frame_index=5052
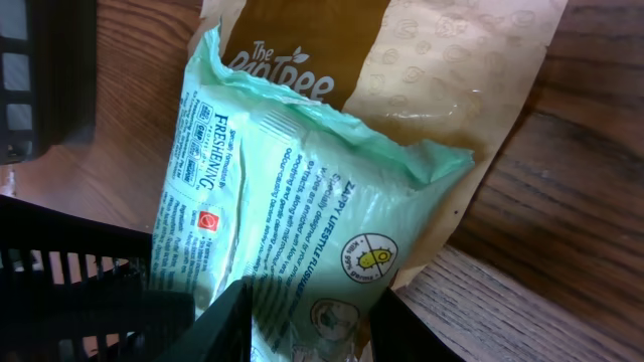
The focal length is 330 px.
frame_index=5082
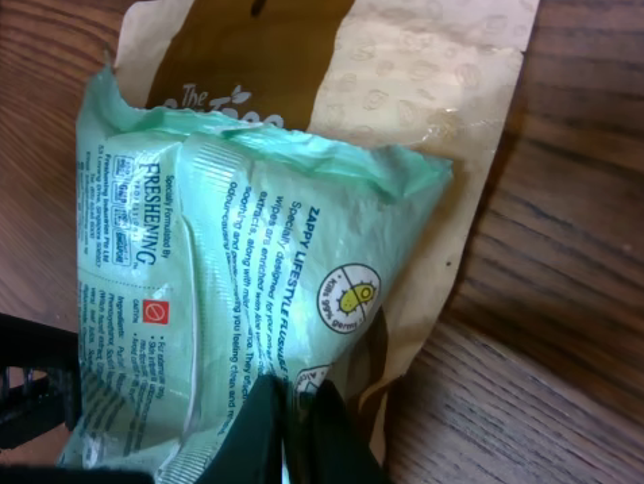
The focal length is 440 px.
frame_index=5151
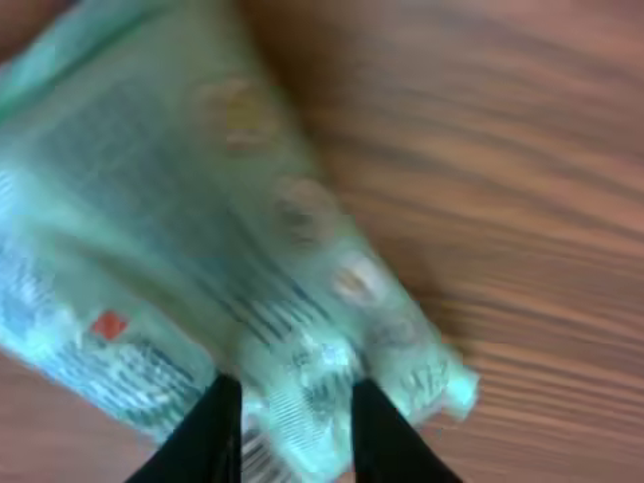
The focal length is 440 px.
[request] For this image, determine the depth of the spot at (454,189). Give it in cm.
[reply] It's 10.7 centimetres away.
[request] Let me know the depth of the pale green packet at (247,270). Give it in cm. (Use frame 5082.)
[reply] Its depth is about 9.3 centimetres.
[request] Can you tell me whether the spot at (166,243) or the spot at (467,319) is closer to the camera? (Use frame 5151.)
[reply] The spot at (166,243), I think.
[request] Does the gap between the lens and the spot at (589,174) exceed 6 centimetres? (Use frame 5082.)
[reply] Yep.
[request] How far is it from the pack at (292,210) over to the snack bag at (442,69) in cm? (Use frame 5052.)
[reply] About 6.5 centimetres apart.
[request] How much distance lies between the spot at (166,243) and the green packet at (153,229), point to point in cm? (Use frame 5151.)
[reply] ~0.4 centimetres
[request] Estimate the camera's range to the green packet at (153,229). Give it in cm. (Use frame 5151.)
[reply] Roughly 8.6 centimetres from the viewpoint.
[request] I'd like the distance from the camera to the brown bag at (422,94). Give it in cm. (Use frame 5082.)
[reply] It's about 10.7 centimetres away.
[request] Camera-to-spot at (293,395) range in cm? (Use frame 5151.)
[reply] About 10.6 centimetres from the camera.
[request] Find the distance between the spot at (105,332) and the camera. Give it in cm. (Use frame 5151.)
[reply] Maybe 9.0 centimetres.
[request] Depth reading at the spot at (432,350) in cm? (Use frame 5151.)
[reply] 11.5 centimetres from the camera.
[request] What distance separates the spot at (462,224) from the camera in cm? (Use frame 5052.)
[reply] Close to 10.5 centimetres.
